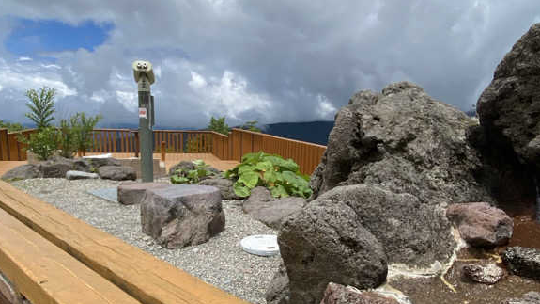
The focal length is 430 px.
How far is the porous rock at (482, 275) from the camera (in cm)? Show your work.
Edge pixels: (461, 274), (504, 274)
Actual span ≈ 22.1 cm
Apparent span = 504 - 461 = 43 px
Depth = focal length · actual span / apparent span = 430 · 22.1 / 43 = 221.0 cm
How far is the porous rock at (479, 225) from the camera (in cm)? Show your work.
Edge pixels: (449, 221), (512, 221)
Actual span ≈ 36.6 cm
Apparent span = 512 - 449 = 63 px
Depth = focal length · actual span / apparent span = 430 · 36.6 / 63 = 249.8 cm
